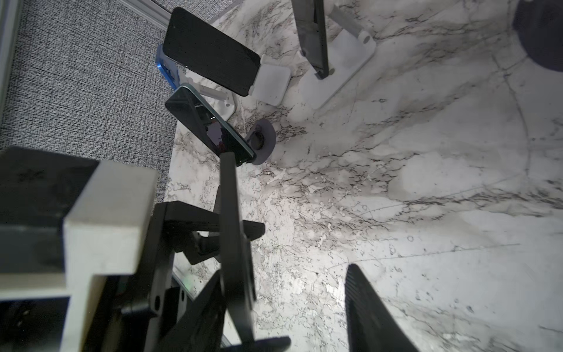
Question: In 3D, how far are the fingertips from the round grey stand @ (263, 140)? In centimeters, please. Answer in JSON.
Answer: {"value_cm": 30.1}

